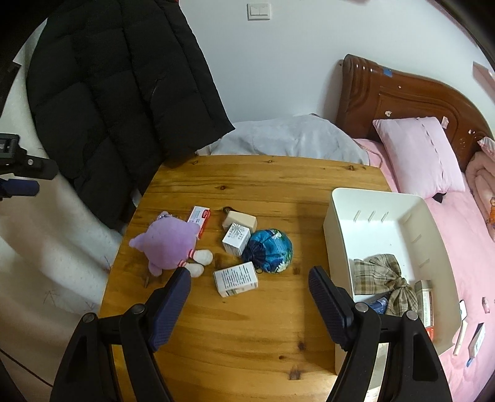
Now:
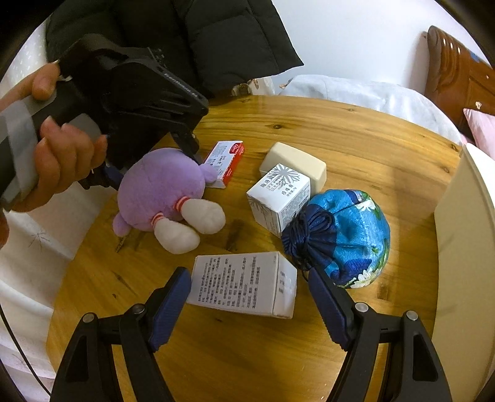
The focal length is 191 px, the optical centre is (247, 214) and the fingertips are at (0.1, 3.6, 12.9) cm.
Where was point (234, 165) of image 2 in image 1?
[205, 222]
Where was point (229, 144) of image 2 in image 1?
[201, 210]
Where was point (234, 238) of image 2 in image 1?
[218, 262]
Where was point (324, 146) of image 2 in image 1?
[254, 199]
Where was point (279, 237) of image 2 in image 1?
[240, 257]
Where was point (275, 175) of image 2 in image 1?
[233, 230]
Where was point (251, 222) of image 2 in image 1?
[224, 253]
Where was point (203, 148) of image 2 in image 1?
[180, 210]
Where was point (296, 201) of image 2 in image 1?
[245, 240]
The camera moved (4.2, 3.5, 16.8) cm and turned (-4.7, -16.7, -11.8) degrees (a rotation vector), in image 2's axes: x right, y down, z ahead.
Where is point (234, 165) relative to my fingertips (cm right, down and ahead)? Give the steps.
Same point in image 1: (205, 222)
Lens distortion: small
Without the rotation = (205, 222) rotated by (4.7, 16.7, 11.8) degrees = (262, 203)
Shift in y = 203 - 165 = 38 px
Pixels from centre = 203 - 214 = -11 px
Depth = (focal length × move down - pixels from centre × move ahead) / shift = (191 × 3.5 - (-11) × 16.8) / 38 = (668.5 - (-184.8)) / 38 = 853.3 / 38 = 22.5 cm
Right of the camera ≈ -1.6 cm
Down from the camera ≈ -5.9 cm
Offset = (right, down, depth) - fingertips = (-1.6, -5.9, 22.5) - (0.1, 3.6, 12.9) = (-1.7, -9.5, 9.6) cm
Between the fingers? no
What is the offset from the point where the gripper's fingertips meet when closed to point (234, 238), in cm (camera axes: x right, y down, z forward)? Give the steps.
Same point in image 1: (218, 262)
Lens distortion: too large to triangulate
Depth ≈ 17.7 cm
Right of the camera = (x - centre x) × depth / focal length = (234 - 247) × 17.7 / 191 = -1.2 cm
Down from the camera = (y - centre y) × depth / focal length = (238 - 214) × 17.7 / 191 = 2.2 cm
Offset = (right, down, depth) - fingertips = (-1.2, 2.2, 17.7) - (0.1, 3.6, 12.9) = (-1.3, -1.4, 4.8) cm
Between the fingers? no
